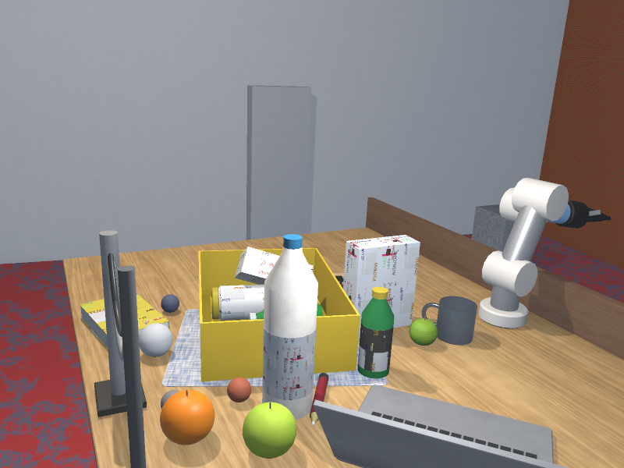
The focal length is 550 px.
What's the straight distance from the point at [364, 320] over to the ball seen at [170, 303] in centimeters? No need to be exact.
49 cm
Along the optical axis, what's the offset from the marker seen at [319, 395] to the point at [62, 420] in centimeters? No need to be exact.
135 cm
Quick one: how much further out is the point at [386, 305] than the laptop seen at [427, 447] in centimeters? No need to be exact.
37 cm
Does the gap between the lens and the ball seen at [170, 303] exceed 57 cm?
yes
Roughly how far is the box seen at [384, 271] from the laptop seen at [427, 447] in the actual scene in centimeters? No need to be exact.
57 cm
How far apart, point to point, are the point at [157, 329] and the marker seen at [319, 395] in centimeters? No need to be exact.
35 cm
Report the depth value at the box seen at [384, 271]. Measure in centimeters. No need to be exact.
120 cm
Check whether the point at [95, 451] lies at a greater depth than the point at [364, 320].
no
